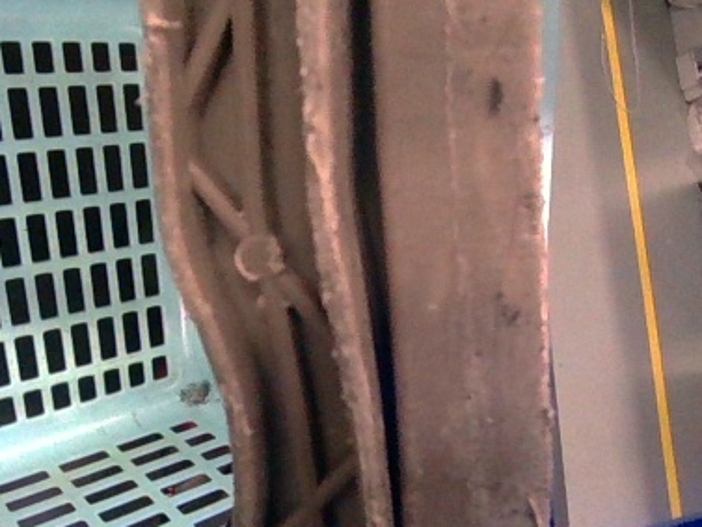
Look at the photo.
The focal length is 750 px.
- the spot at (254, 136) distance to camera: 70 mm.
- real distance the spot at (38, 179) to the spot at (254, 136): 281 mm.
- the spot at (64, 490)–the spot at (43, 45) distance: 185 mm.
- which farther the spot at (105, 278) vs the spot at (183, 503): The spot at (105, 278).
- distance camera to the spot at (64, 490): 299 mm.
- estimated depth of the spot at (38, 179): 319 mm.
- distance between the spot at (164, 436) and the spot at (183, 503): 54 mm.
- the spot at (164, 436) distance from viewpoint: 341 mm.
